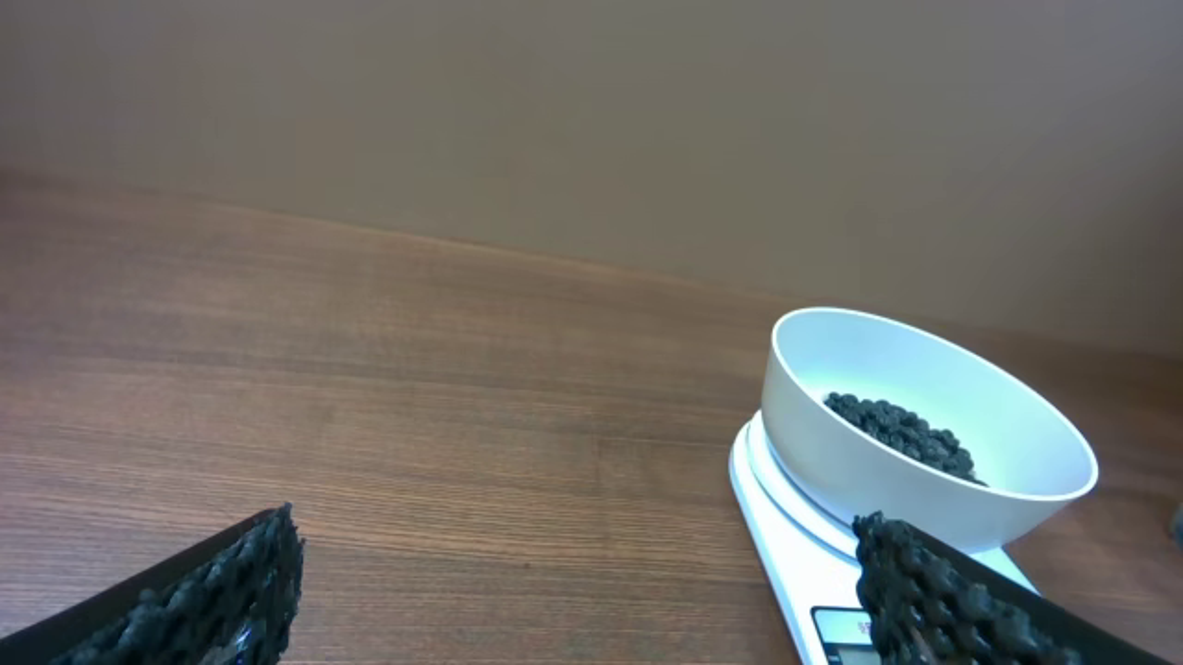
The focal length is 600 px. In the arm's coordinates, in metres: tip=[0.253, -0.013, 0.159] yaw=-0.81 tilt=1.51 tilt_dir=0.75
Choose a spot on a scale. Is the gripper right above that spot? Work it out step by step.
Scale: pixel (806, 542)
Spot straight below the gripper: below the picture
Offset right in the picture ≈ 0.144 m
Offset up in the picture ≈ 0.154 m
Picture right, in the arm's axes = (cos(yaw), sin(yaw)) = (cos(-0.81), sin(-0.81)) = (0.689, -0.724)
Picture up, in the arm's axes = (-sin(yaw), cos(yaw)) = (0.724, 0.689)
Move = offset right × picture right + offset up × picture up = 0.144 × (0.689, -0.724) + 0.154 × (0.724, 0.689) = (0.211, 0.002) m
New position = tip + move = (0.253, -0.013) + (0.211, 0.002) = (0.464, -0.011) m
Distance to move = √(0.211² + 0.002²) = 0.211 m
Lined up (within 0.02 m)? 0.211 ≥ 0.02, so no
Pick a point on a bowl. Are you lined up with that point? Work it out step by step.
Bowl: pixel (843, 351)
Spot straight below the gripper: below the picture
Offset right in the picture ≈ 0.187 m
Offset up in the picture ≈ 0.275 m
Picture right, in the arm's axes = (cos(yaw), sin(yaw)) = (cos(-0.81), sin(-0.81)) = (0.689, -0.724)
Picture up, in the arm's axes = (-sin(yaw), cos(yaw)) = (0.724, 0.689)
Move = offset right × picture right + offset up × picture up = 0.187 × (0.689, -0.724) + 0.275 × (0.724, 0.689) = (0.328, 0.054) m
New position = tip + move = (0.253, -0.013) + (0.328, 0.054) = (0.581, 0.041) m
Distance to move = √(0.328² + 0.054²) = 0.332 m
Lined up (within 0.02 m)? 0.332 ≥ 0.02, so no
